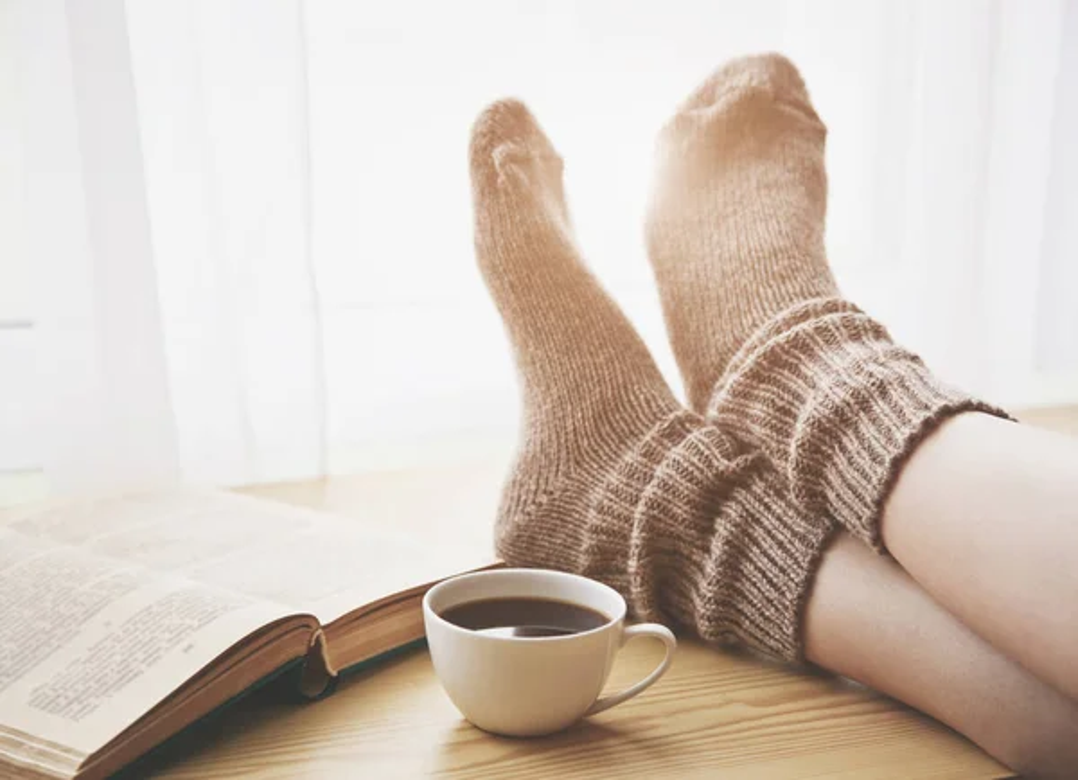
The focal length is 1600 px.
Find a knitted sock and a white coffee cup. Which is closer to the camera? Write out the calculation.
Knitted sock: pixel (622, 430), depth ≈ 93.2 cm
White coffee cup: pixel (532, 660), depth ≈ 69.8 cm
Depths: 69.8 < 93.2
Closer to the camera: white coffee cup
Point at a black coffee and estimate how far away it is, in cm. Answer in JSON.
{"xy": [525, 617], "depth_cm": 74.2}
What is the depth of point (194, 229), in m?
1.109
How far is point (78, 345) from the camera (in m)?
1.080
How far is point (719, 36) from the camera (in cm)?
133.9
